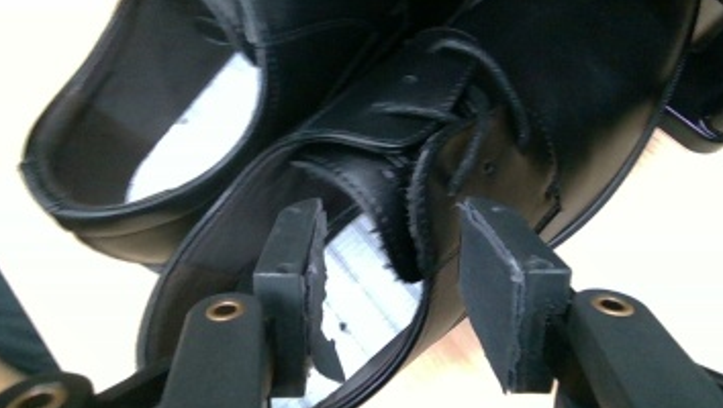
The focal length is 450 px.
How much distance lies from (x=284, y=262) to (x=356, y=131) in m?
0.063

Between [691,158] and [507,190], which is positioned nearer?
[507,190]

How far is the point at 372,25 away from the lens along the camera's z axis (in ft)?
0.541

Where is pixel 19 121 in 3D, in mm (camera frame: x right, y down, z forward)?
(-211, -51, 268)

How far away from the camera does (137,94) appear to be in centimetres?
19.8

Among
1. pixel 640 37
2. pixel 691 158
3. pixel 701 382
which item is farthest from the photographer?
pixel 691 158

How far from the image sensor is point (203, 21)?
196mm

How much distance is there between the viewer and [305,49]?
0.150 metres

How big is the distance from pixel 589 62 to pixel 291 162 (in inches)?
4.53

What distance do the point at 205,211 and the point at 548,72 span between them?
130 millimetres

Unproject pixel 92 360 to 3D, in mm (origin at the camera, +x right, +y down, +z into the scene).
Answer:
(-139, 81, 227)

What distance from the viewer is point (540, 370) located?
7.5 cm

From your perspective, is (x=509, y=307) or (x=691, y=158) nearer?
(x=509, y=307)

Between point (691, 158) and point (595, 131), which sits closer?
point (595, 131)

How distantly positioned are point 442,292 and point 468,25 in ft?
0.310

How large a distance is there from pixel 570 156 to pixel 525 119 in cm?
2.9

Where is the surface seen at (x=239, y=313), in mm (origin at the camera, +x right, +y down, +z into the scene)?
(-19, 17, 67)

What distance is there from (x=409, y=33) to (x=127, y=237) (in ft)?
0.433

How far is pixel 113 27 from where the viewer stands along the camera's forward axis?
0.174 m

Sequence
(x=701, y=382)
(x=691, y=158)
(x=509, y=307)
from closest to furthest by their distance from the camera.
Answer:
(x=701, y=382), (x=509, y=307), (x=691, y=158)

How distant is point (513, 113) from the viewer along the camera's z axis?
14.2 cm

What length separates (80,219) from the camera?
14.3cm

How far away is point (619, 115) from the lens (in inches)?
6.73
